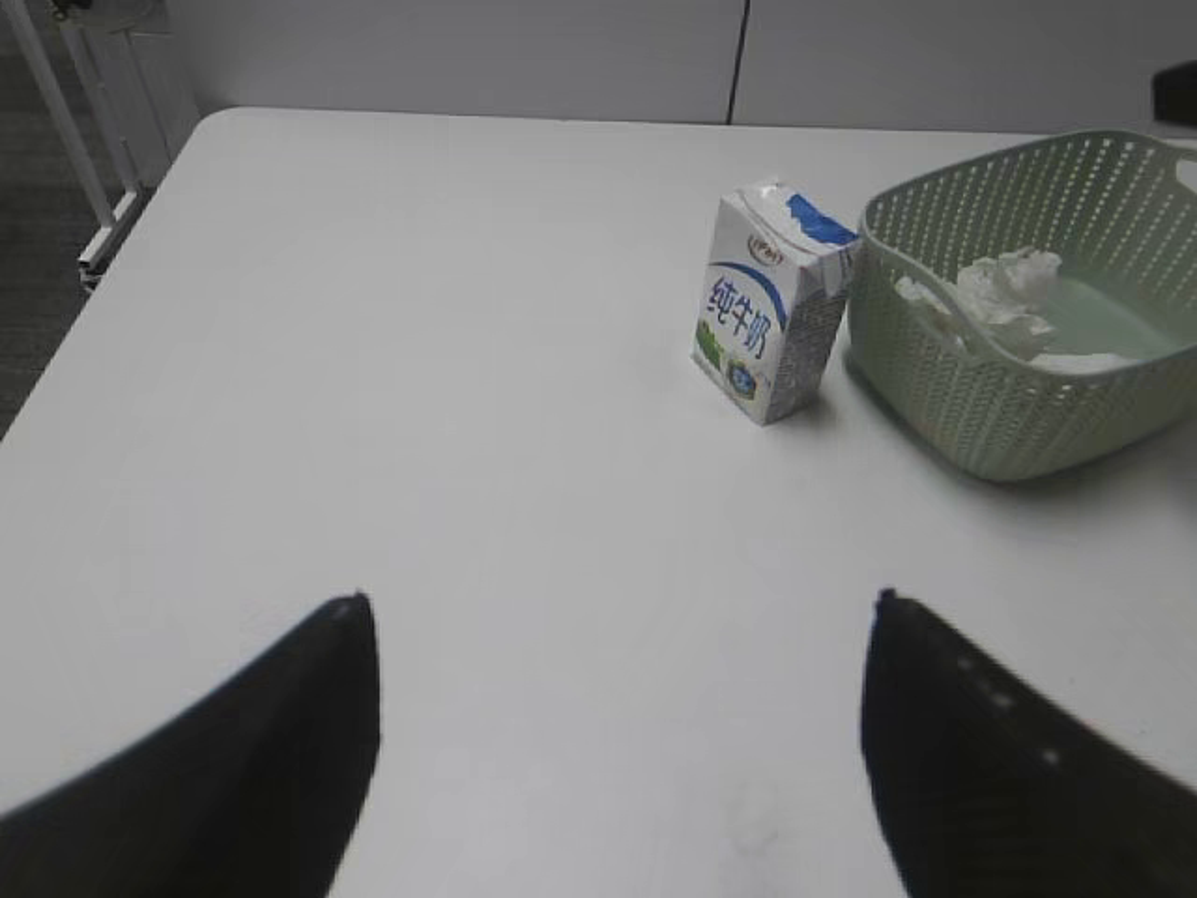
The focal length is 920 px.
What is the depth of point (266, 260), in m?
0.558
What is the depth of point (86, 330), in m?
0.512
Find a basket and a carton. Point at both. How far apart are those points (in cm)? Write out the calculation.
Basket: pixel (1020, 320), depth ≈ 46.3 cm
Carton: pixel (771, 302), depth ≈ 41.8 cm
Offset across the image ≈ 13.2 cm
Depth offset = 46.3 − 41.8 = 4.5 cm
Straight-line distance = √(offset across the image² + depth offset²) = √(13.2² + 4.5²) = 13.9 cm
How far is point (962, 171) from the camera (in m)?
0.484
